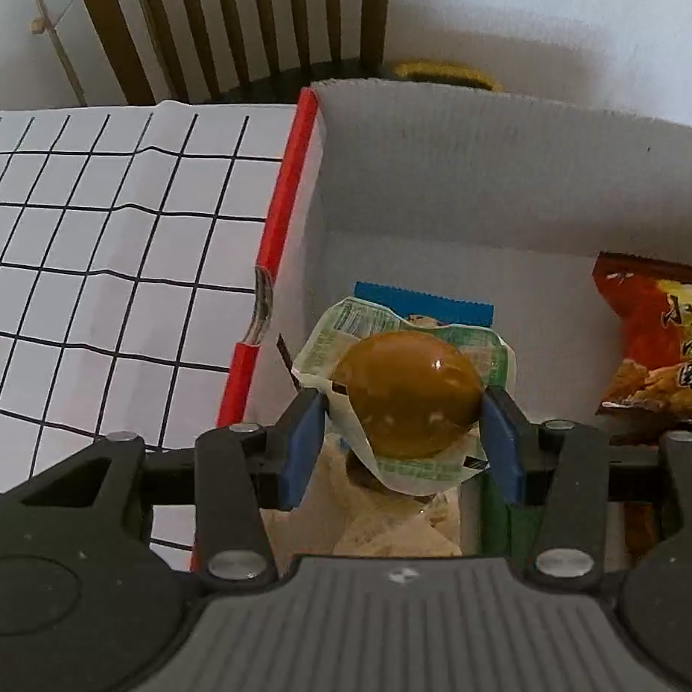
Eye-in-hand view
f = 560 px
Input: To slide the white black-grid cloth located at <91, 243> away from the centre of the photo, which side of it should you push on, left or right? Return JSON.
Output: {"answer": "right"}
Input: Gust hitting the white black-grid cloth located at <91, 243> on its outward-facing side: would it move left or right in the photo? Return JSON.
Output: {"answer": "right"}
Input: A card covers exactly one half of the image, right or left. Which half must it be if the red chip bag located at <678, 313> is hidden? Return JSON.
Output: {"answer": "right"}
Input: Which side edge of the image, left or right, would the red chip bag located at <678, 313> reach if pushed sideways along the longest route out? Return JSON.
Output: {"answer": "left"}
